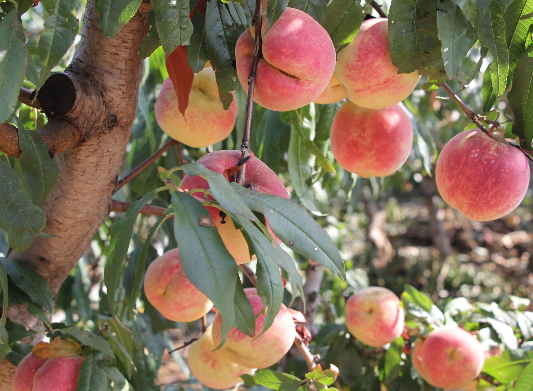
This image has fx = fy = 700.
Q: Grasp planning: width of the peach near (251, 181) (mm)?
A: roughly 83 mm
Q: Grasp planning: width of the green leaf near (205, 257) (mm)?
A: roughly 30 mm
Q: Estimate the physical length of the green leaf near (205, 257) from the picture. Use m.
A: Around 0.108 m long.
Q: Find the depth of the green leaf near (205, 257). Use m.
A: The green leaf near (205, 257) sits about 0.454 m away.
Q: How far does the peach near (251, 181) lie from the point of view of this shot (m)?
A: 0.565 m or so.
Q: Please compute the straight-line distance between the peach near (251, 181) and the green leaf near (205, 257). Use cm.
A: Best guess: 12.5 cm.
